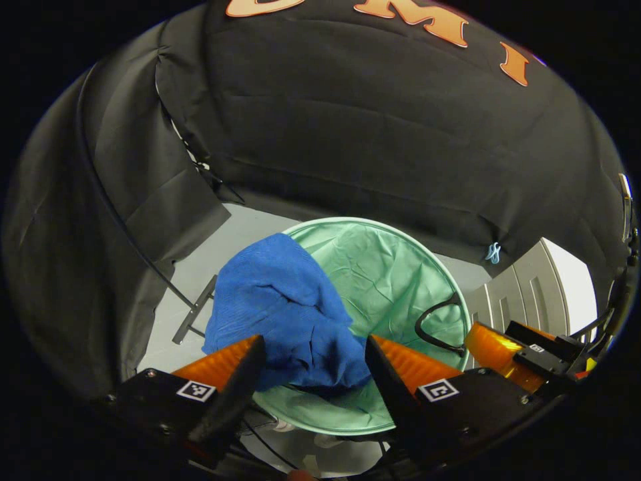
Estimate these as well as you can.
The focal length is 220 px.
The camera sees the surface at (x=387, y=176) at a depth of 28.0 in.
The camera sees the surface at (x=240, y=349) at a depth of 4.8 in.
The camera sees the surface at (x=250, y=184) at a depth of 35.2 in.
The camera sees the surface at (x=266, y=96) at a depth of 20.5 in.
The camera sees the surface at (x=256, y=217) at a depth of 38.8 in.
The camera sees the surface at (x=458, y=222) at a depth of 29.4 in.
